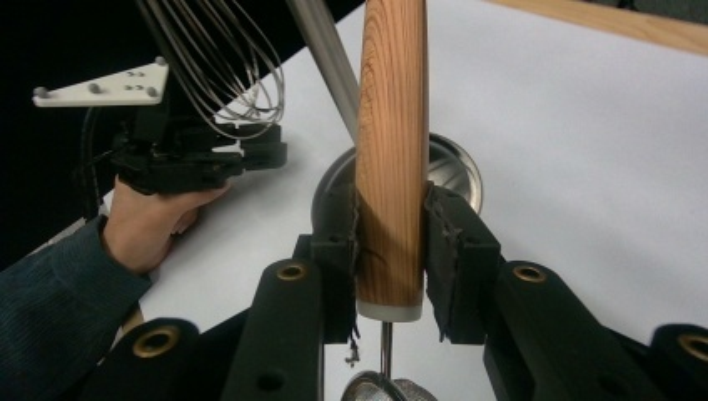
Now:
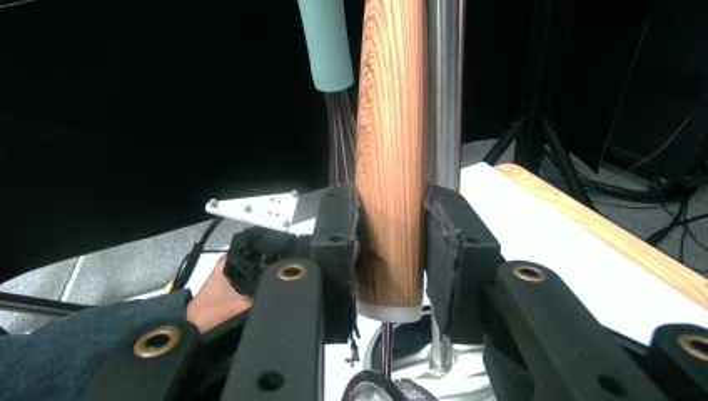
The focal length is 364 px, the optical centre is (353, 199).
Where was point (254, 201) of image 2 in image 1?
[104, 80]
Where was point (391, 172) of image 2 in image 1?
moved
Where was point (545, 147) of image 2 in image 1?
out of view
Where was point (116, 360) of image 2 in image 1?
on the gripper
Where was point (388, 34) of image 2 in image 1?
moved
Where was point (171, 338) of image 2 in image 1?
on the gripper
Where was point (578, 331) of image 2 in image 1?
on the gripper
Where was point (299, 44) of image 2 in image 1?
out of view
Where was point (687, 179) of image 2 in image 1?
out of view
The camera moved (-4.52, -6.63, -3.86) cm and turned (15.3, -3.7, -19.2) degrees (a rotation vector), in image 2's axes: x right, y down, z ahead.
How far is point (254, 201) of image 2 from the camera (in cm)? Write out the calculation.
Same point in image 1: (104, 80)
Lens distortion: small
Without the rotation = (104, 80) rotated by (-15.3, 3.7, 19.2) degrees = (184, 119)
Parallax in y = 119 - 201 = -82 px
Pixels from centre = 119 - 199 = -80 px
Depth = (focal length * move down - pixels from centre * move ahead) / parallax = (364 * (-6.63) - (-80) * (-3.86)) / (-82) = (-2413.32 - 308.8) / (-82) = -2722.12 / (-82) = 33.2 cm
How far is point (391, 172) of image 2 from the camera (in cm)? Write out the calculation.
Same point in image 1: it moved, so can't triangulate
Depth by eye: about 9.9 cm
